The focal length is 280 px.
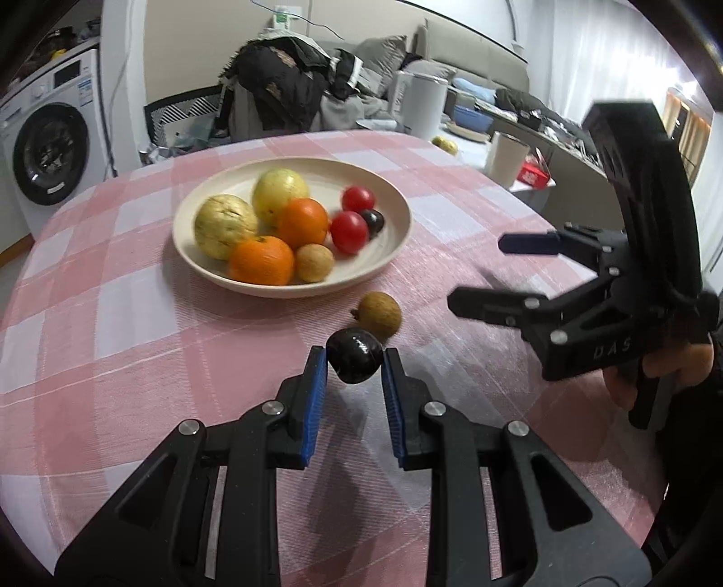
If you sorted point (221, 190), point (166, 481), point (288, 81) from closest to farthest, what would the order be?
1. point (166, 481)
2. point (221, 190)
3. point (288, 81)

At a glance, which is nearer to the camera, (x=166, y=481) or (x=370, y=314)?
(x=166, y=481)

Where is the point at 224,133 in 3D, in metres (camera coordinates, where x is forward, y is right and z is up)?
(1.391, -0.791, 0.923)

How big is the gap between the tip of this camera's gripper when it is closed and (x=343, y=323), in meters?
0.063

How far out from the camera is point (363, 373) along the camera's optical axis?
0.120 meters

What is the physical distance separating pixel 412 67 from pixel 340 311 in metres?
1.944

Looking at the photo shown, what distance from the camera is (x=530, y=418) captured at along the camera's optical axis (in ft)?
0.485

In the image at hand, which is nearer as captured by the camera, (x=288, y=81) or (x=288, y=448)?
(x=288, y=448)

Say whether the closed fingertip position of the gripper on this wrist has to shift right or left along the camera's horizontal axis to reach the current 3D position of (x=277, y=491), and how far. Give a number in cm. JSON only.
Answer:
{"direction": "left", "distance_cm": 3.9}

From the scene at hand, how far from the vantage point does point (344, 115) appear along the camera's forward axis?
118.5 centimetres

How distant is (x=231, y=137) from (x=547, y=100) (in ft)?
12.360

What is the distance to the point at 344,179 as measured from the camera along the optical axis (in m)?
0.315

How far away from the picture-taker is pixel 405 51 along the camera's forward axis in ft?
4.243

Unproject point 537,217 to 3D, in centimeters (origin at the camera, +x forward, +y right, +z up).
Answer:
(36.3, 29.0, 10.6)

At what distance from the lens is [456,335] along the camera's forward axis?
19.4 centimetres

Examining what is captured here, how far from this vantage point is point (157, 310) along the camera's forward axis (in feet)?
0.582

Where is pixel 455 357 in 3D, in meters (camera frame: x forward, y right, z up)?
(0.181, 0.071, -0.051)

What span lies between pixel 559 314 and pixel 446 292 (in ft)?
0.412

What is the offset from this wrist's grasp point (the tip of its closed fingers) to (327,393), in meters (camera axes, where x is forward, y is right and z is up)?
(0.025, -0.015, -0.030)

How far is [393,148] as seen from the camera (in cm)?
47.7

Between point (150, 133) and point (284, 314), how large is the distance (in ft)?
6.488

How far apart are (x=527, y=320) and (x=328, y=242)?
0.174m

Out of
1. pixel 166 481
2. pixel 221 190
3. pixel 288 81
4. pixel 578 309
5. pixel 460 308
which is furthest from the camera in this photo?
pixel 288 81

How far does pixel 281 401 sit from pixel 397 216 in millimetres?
220

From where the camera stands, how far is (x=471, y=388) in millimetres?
164

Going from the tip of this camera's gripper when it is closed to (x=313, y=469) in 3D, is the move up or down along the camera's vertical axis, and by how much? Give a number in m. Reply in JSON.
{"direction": "down", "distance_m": 0.063}

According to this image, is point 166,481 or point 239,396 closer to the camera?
point 166,481
